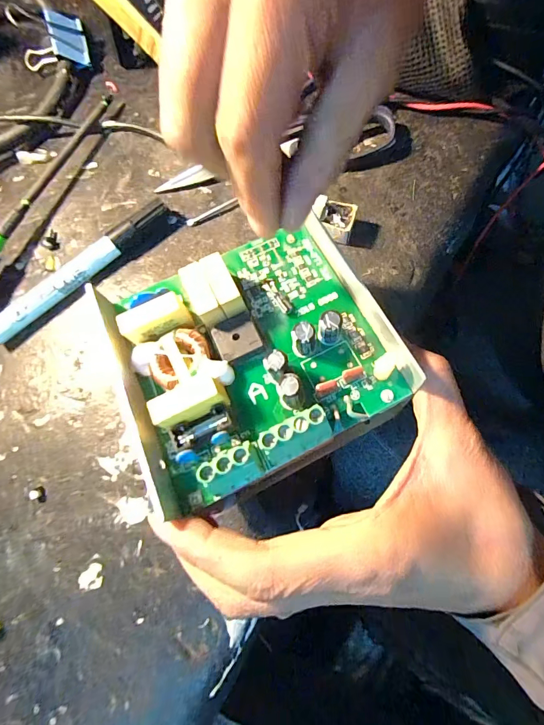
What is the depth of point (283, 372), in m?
0.15
